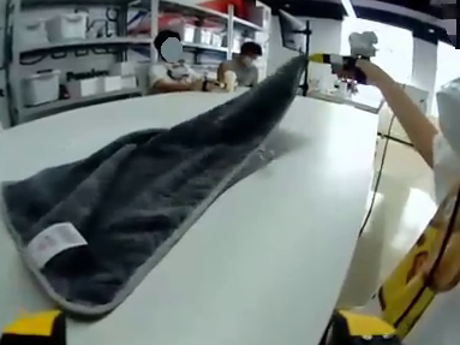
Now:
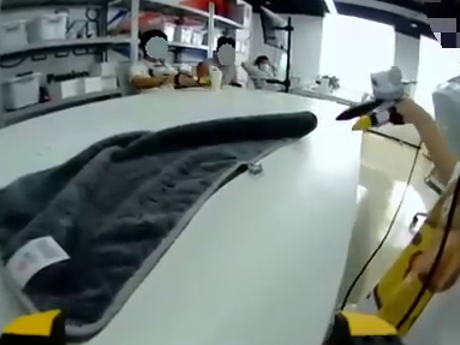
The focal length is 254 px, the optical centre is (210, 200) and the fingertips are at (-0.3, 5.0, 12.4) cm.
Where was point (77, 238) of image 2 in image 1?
[94, 226]
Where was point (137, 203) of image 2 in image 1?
[151, 197]
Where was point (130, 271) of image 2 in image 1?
[142, 258]
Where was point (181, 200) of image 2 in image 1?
[194, 194]
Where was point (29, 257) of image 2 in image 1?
[49, 241]
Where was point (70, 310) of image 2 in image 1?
[84, 292]
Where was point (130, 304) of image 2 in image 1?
[140, 289]
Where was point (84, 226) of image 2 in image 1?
[101, 215]
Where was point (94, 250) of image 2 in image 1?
[109, 238]
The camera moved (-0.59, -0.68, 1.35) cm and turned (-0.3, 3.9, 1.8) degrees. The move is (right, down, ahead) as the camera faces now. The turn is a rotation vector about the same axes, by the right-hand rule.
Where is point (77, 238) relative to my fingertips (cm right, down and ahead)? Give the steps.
Same point in image 1: (94, 226)
Lens distortion: too large to triangulate
Depth ≈ 21.4 cm
Right of the camera ≈ -12.6 cm
Down from the camera ≈ 3.6 cm
Offset = (right, down, depth) − fingertips = (-12.6, 3.6, 21.4) − (-0.3, 5.0, 12.4) = (-12.3, -1.4, 9.0) cm
Would the fingertips close on that exact spot? no
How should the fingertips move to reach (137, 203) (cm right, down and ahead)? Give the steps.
Same point in image 1: (151, 197)
Lens distortion: small
With the camera's turn undone = (151, 197) rotated by (0.3, -3.9, -1.8) degrees = (132, 198)
Shift in x = 132 − 137 = -5 px, too small to triangulate
Depth ≈ 27.4 cm
Right of the camera ≈ -8.1 cm
Down from the camera ≈ 0.4 cm
Offset = (right, down, depth) − fingertips = (-8.1, 0.4, 27.4) − (-0.3, 5.0, 12.4) = (-7.8, -4.6, 15.0) cm
Would the fingertips close on that exact spot? no
